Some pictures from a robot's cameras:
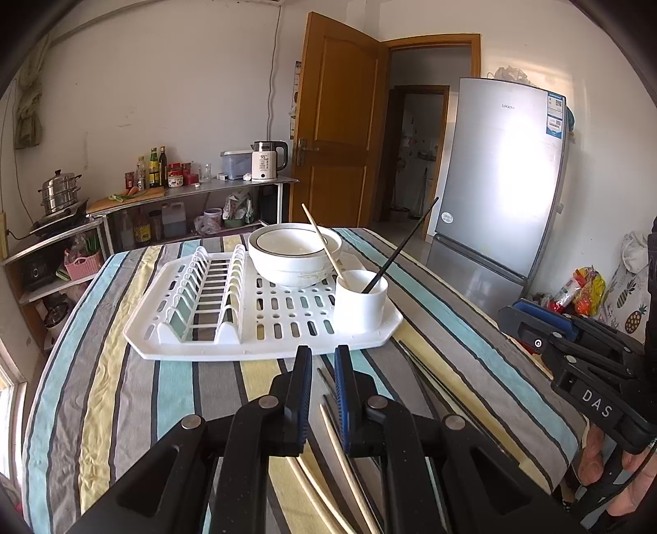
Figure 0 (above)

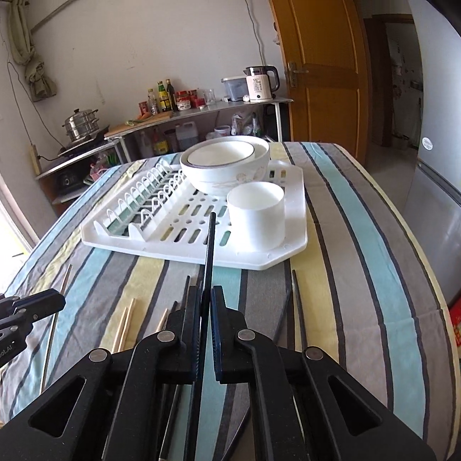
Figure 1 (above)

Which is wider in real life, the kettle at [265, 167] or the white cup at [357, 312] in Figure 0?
The kettle

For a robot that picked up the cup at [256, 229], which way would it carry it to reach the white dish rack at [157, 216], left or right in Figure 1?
Left

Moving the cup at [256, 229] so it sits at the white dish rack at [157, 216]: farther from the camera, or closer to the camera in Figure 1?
Farther

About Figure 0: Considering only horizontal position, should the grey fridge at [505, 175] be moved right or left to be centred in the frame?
Left

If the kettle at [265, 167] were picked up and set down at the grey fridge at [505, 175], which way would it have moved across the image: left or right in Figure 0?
Right

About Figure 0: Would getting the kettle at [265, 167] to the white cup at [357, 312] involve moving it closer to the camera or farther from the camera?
Closer

